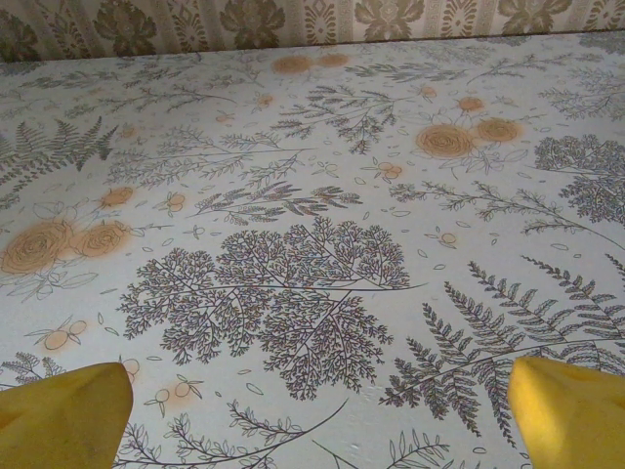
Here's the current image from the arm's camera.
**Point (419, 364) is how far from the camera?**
17 centimeters.

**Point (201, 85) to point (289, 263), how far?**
24 centimeters.

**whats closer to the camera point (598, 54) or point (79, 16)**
Point (598, 54).

